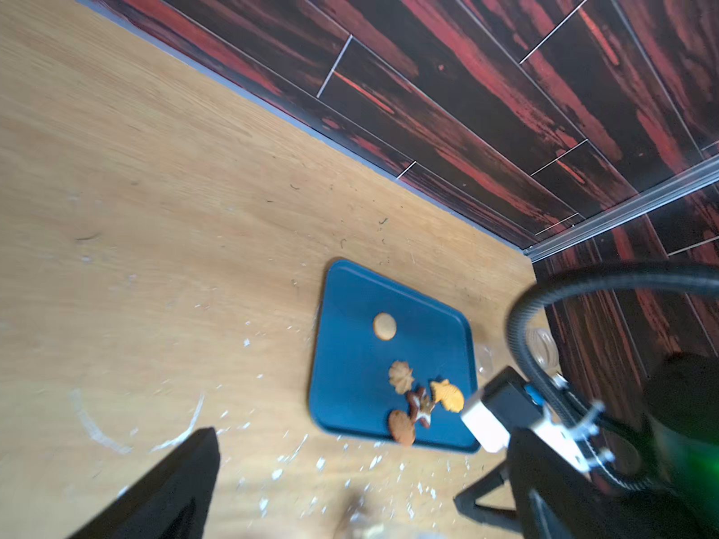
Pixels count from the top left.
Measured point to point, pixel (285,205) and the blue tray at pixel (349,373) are 24 cm apart.
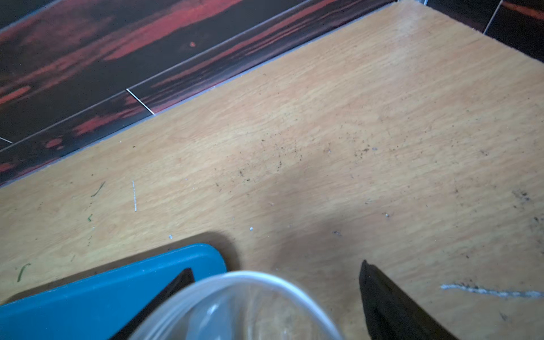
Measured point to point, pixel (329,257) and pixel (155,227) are 19 cm apart.
